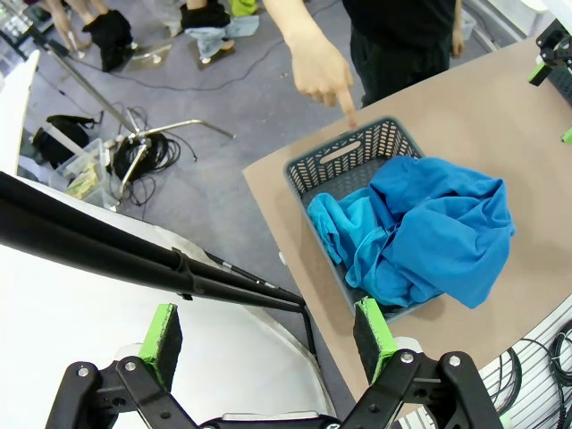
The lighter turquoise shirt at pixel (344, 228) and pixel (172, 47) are ninety-three inches apart.
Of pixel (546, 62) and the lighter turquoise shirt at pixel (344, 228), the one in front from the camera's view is pixel (546, 62).
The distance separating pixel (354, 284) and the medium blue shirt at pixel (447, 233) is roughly nine inches.
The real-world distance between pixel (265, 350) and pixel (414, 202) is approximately thirty-one inches.
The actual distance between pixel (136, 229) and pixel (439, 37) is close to fifty-five inches.
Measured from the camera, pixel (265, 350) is forty-two inches away.
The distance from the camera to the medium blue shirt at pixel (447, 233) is fourteen inches.
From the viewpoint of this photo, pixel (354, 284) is twenty-one inches away.
